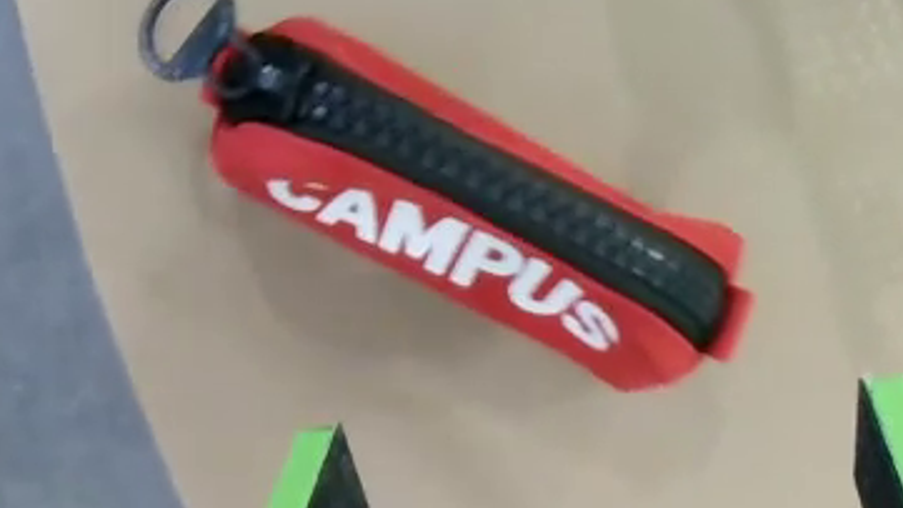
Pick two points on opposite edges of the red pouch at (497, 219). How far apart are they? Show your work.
True size ≈ 22.0 cm
Opposite edges: (207, 70), (736, 342)
Apparent size = √((736 - 207)² + (342 - 70)²) = 595 px
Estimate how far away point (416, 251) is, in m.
0.357
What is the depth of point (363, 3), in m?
0.390
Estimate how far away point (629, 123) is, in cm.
41.3
